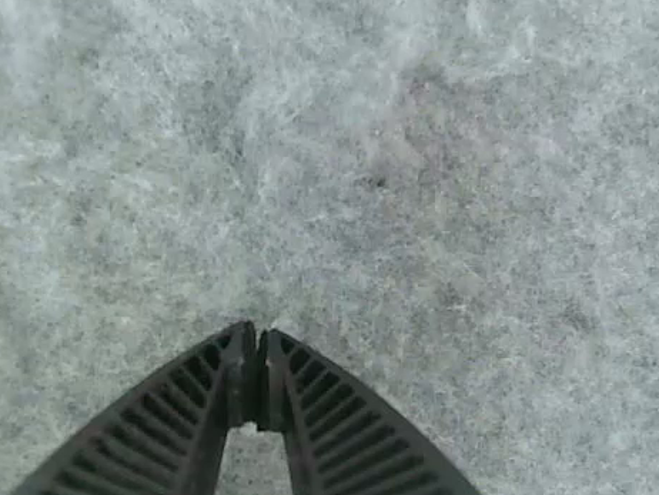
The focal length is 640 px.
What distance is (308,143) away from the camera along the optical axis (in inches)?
5.92

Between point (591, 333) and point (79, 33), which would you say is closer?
point (79, 33)

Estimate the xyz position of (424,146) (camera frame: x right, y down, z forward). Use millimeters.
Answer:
(23, -25, 159)

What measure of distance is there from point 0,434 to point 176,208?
5.7cm

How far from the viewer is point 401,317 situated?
0.15m

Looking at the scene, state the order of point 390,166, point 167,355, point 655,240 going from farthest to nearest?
point 655,240, point 390,166, point 167,355

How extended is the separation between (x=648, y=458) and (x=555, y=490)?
2.9 centimetres

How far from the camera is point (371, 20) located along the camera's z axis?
0.16m

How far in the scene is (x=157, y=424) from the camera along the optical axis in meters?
0.10

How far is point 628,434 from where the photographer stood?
0.17 m

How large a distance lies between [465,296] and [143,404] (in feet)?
0.28

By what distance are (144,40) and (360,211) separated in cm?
6.2

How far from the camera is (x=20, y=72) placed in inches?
5.22

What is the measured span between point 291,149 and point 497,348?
70 mm

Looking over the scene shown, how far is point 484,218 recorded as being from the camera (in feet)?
0.53

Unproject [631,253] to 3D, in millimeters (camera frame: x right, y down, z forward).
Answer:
(80, 1, 175)

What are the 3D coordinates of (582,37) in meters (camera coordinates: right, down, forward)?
(0.068, -0.057, 0.177)

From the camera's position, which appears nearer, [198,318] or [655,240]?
[198,318]

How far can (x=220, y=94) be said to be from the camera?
5.72 inches

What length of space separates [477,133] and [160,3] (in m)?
0.08

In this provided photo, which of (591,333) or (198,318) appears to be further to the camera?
(591,333)

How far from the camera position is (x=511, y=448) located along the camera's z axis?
15.8cm

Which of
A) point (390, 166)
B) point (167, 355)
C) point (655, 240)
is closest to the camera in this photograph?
point (167, 355)
